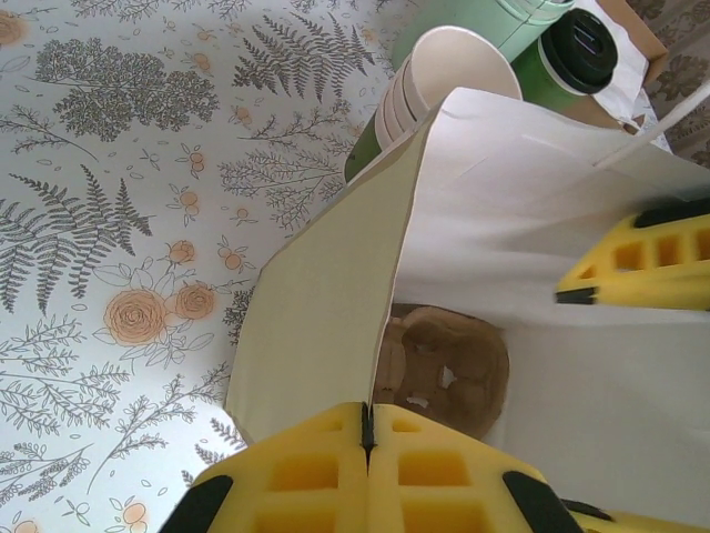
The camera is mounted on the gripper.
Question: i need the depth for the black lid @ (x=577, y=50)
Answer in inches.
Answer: The image puts the black lid @ (x=577, y=50) at a depth of 16 inches.

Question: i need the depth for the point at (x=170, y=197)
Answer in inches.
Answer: The image puts the point at (x=170, y=197) at a depth of 13 inches.

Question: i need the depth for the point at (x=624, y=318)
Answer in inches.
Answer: The image puts the point at (x=624, y=318) at a depth of 10 inches.

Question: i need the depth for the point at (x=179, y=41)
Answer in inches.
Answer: The image puts the point at (x=179, y=41) at a depth of 15 inches.

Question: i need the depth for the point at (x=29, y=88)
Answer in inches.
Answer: The image puts the point at (x=29, y=88) at a depth of 13 inches.

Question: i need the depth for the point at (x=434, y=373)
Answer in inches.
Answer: The image puts the point at (x=434, y=373) at a depth of 14 inches.

